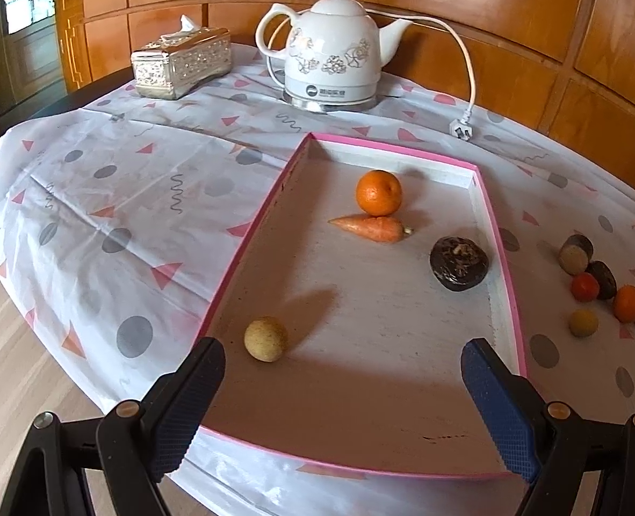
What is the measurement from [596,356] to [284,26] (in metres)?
0.690

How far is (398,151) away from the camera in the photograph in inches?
12.88

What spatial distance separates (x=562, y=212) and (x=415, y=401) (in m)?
0.326

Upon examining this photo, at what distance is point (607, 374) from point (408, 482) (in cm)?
19.8

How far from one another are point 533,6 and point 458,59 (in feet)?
0.552

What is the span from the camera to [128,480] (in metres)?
0.047

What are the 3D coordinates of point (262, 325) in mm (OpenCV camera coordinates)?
(-31, 38, 182)

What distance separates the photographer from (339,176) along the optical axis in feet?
1.065

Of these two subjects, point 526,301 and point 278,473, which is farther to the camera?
point 526,301

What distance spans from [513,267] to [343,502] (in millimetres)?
235

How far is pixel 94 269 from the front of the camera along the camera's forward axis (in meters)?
0.231

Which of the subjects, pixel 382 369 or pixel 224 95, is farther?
pixel 224 95

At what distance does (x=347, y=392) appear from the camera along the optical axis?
0.180 m

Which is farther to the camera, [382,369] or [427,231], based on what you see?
[427,231]

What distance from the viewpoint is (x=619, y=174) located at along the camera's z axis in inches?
15.12

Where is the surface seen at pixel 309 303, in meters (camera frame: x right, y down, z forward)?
(-0.005, 0.031, 0.221)

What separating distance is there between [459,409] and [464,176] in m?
0.244

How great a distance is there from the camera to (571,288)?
0.242 metres

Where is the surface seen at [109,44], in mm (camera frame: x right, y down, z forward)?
(-751, -733, 802)

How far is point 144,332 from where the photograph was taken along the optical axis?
0.200 metres

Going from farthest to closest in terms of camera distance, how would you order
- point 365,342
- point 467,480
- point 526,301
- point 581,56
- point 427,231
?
point 581,56
point 427,231
point 526,301
point 365,342
point 467,480

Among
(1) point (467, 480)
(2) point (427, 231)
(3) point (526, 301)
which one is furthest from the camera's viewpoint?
(2) point (427, 231)

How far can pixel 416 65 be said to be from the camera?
0.481m
